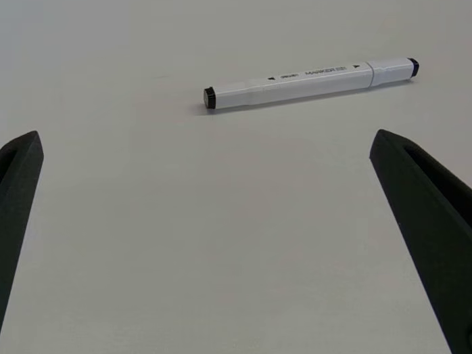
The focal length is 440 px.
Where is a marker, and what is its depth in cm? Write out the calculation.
Position in the image: (310, 82)
Endpoints: (203, 100), (418, 67)
Size in pixels = √((418 − 203)² + (100 − 67)²) = 218 px
True size ≈ 15.4 cm
Distance from the camera = focal length × true size ÷ size in pixels = 440 × 15.4 ÷ 218 = 31.1 cm
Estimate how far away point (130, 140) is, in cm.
27.7
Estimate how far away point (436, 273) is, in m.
0.091
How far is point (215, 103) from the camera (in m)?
0.286
